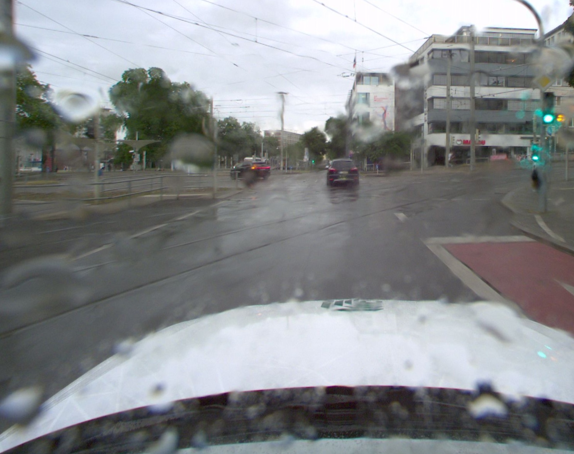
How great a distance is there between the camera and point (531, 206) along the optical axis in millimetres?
9838

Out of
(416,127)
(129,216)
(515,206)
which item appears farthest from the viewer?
(416,127)

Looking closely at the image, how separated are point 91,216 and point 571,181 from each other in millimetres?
19321

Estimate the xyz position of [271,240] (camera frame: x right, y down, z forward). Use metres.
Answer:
(-0.25, 0.22, 7.44)

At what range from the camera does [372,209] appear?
10.8 meters

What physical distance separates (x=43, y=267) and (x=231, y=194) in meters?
10.4

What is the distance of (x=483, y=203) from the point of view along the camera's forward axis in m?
11.6

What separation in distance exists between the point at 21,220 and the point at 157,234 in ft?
15.7

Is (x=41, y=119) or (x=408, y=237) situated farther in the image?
(x=41, y=119)

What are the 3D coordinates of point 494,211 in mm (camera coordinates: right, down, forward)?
(5758, -361, 9703)

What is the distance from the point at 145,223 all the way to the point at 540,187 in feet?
48.0

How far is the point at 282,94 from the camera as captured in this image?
174ft

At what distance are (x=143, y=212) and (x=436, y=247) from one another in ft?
29.4

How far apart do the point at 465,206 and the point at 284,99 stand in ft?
150

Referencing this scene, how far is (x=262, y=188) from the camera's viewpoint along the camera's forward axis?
20195 millimetres

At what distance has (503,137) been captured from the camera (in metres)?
44.1

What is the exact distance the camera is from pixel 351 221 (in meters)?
8.99

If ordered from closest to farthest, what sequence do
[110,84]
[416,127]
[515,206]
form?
[515,206] < [416,127] < [110,84]

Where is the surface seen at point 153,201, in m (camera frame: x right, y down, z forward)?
(-4.83, -1.03, 15.04)

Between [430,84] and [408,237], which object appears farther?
[430,84]

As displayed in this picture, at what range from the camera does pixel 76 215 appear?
11.4m

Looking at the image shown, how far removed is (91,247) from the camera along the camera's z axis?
7.44 meters

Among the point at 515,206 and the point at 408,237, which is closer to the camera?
the point at 408,237
